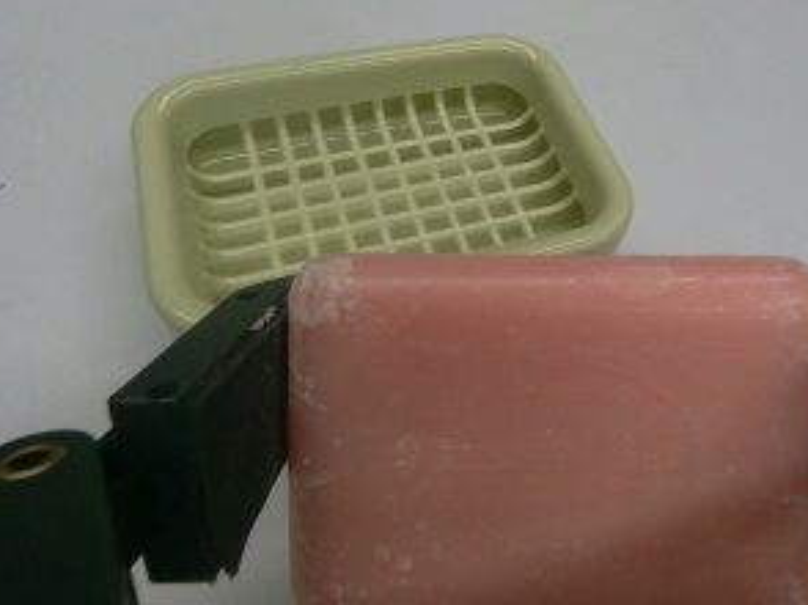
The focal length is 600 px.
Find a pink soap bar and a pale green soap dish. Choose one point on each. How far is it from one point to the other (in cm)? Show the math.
Pink soap bar: at (562, 446), depth ≈ 7.4 cm
Pale green soap dish: at (421, 147), depth ≈ 18.1 cm
Difference in the image plane ≈ 6.7 cm
Depth difference = 18.1 − 7.4 = 10.7 cm
Straight-line distance = √(difference in the image plane² + depth difference²) = √(6.7² + 10.7²) = 12.6 cm
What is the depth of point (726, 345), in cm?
7.5
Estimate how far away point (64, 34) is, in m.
0.207
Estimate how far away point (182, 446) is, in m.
0.062
